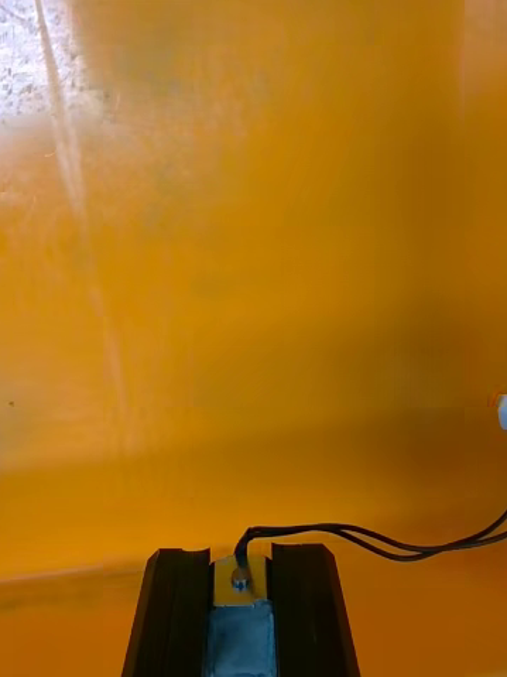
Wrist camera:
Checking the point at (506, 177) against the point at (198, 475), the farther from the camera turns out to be the point at (198, 475).
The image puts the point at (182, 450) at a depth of 21 cm.
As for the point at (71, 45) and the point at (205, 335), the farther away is the point at (205, 335).
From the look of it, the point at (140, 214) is 18 cm from the camera.
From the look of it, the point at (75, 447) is 21 cm from the camera.
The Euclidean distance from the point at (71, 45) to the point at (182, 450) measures 14 cm.
